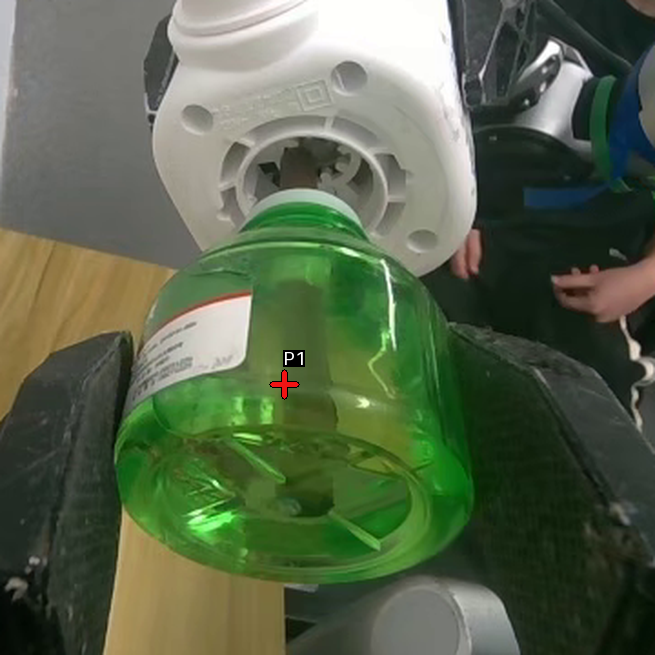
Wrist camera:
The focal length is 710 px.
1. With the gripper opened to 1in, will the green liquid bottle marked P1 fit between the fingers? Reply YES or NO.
NO.
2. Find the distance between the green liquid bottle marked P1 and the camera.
Roughly 3.0in.
